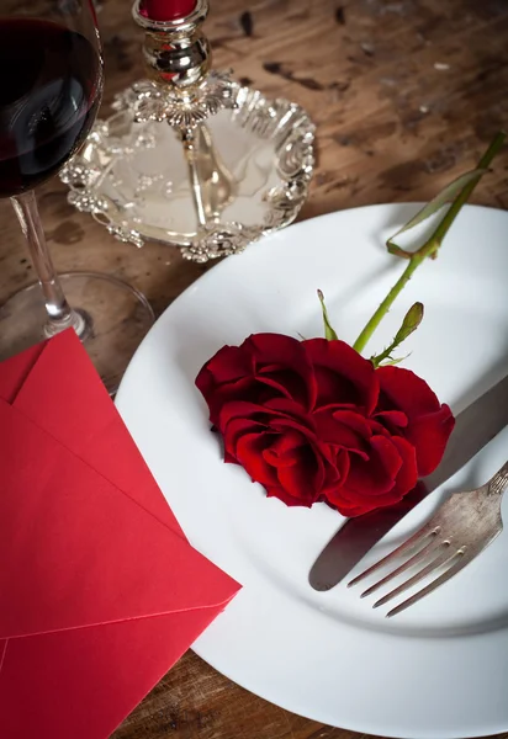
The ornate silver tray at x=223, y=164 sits 28 inches from the camera.
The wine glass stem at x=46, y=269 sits 25 inches from the camera.
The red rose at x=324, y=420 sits 21 inches from the camera.
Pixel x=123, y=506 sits 22 inches from the camera.
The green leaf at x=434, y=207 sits 25 inches from the camera.
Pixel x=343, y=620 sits 21 inches from the camera.
